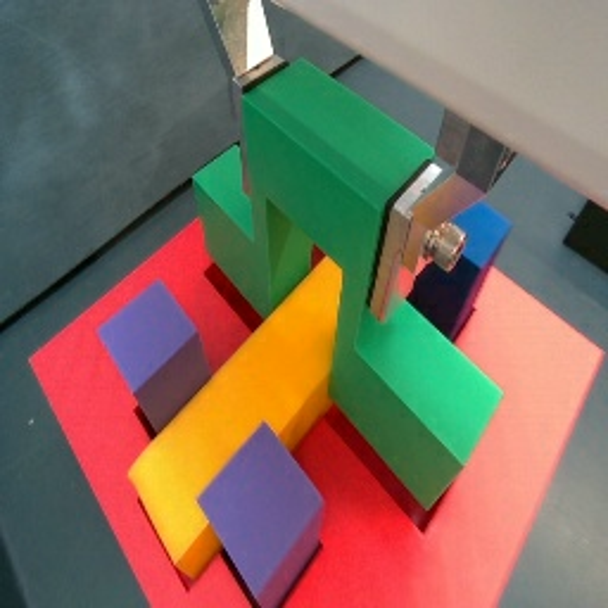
Looking through the camera, the point at (357, 62) is about 44.9cm away.
Looking through the camera, the point at (148, 36) is about 32.1cm away.
Looking through the camera, the red board located at (77, 364) is about 20.5cm away.
Looking through the camera, the point at (433, 279) is about 18.7cm away.
Looking through the camera, the yellow bar located at (248, 402) is about 16.7cm away.
Looking through the camera, the point at (359, 160) is about 11.4cm away.
From the yellow bar located at (248, 402) to the red board located at (77, 364) it is 10.8cm.
